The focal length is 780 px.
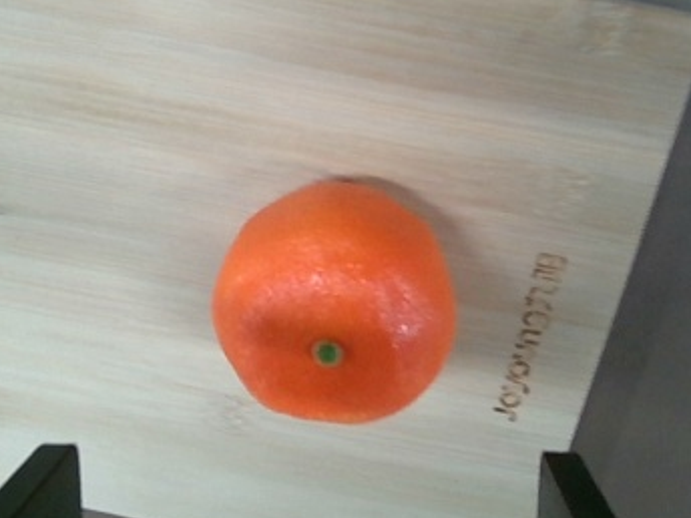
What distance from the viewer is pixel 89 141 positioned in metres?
0.26

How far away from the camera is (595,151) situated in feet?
0.81

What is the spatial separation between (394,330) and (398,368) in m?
0.01

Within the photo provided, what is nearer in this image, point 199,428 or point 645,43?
point 645,43

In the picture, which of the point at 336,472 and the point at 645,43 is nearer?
the point at 645,43

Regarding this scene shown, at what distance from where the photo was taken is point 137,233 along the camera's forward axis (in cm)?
27.5

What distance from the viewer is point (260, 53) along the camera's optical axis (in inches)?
9.55

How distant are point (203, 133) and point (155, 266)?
0.05 m

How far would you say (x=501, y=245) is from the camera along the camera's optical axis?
0.26 meters

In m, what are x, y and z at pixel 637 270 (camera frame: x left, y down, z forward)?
(-0.104, 0.004, 0.277)

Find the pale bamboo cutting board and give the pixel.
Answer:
(113,111)

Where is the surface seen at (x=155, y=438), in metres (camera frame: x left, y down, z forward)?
(0.075, 0.070, 0.313)

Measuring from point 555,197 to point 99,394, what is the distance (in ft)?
0.61

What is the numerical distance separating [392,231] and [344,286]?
2.3 cm

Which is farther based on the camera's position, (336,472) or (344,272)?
(336,472)

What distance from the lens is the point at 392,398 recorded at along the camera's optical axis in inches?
9.13

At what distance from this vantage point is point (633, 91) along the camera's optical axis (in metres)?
0.24

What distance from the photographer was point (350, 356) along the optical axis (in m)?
0.22
